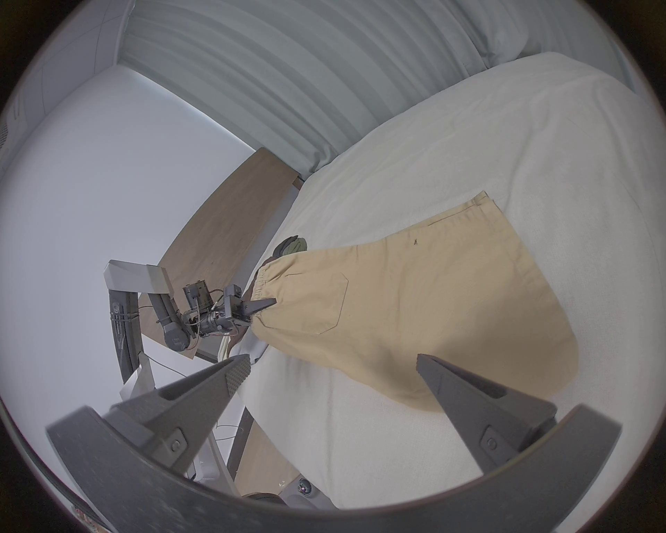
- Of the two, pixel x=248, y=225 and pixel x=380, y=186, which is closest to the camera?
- Pixel x=380, y=186
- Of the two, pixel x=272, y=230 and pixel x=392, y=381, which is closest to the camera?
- Pixel x=392, y=381
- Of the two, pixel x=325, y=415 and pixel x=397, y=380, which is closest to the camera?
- Pixel x=397, y=380
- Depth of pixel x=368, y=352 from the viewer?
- 8.7 inches
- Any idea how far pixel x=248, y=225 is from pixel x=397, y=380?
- 45.5 inches
